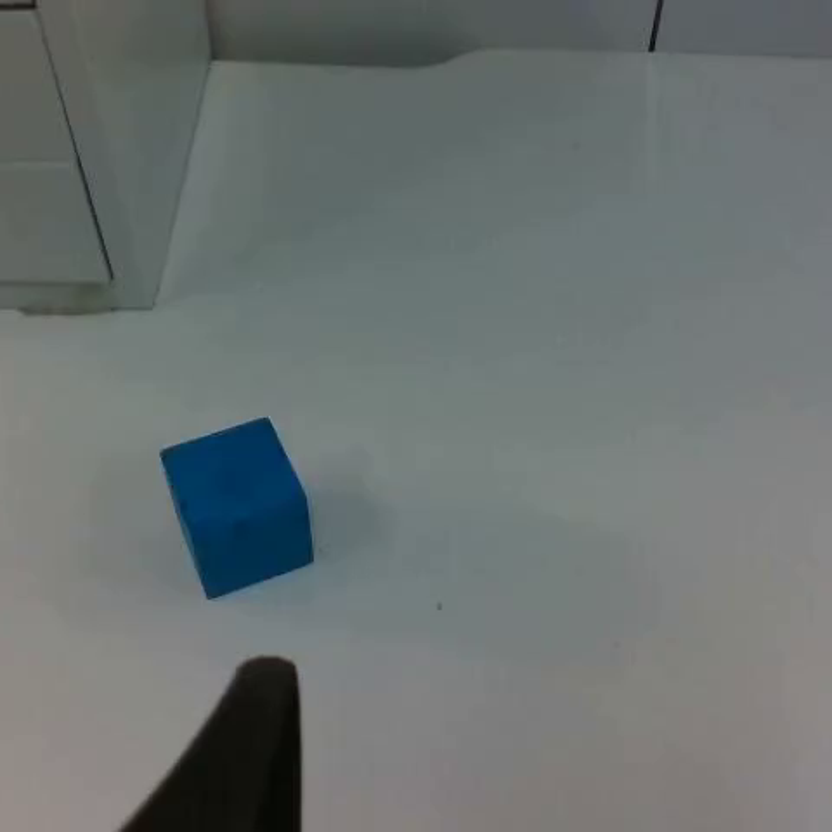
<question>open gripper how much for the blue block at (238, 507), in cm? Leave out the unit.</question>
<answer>5.1</answer>
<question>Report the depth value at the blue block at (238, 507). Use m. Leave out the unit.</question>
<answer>0.422</answer>
